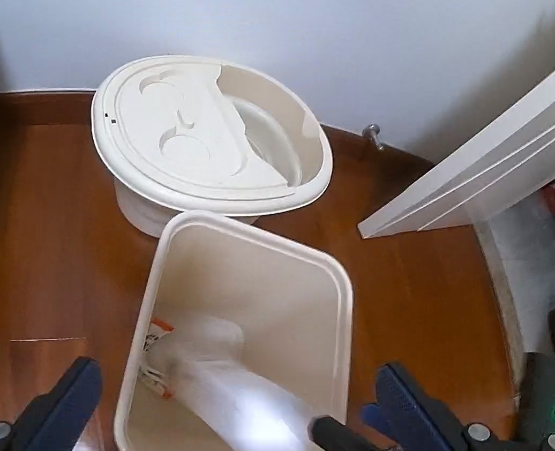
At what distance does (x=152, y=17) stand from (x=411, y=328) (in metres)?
0.867

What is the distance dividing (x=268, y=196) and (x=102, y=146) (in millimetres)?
220

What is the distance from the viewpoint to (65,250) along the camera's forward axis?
1.449 ft

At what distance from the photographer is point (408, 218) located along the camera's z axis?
30.26 inches

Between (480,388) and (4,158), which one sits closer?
(4,158)

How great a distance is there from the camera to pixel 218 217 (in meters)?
0.312

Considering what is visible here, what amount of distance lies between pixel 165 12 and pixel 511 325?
1.597 metres

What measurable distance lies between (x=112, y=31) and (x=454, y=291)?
3.710 ft

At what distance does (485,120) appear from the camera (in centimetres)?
88.0

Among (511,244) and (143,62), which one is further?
(511,244)

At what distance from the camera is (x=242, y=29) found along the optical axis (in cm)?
50.0

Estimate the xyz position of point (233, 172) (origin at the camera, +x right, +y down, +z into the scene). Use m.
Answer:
(-0.057, -0.070, 0.426)

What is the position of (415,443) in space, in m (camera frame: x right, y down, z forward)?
(0.043, 0.060, 0.074)

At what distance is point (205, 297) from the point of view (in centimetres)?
42.4

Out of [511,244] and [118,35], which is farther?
[511,244]

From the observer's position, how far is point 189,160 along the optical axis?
1.313 feet

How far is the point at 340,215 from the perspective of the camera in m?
0.808
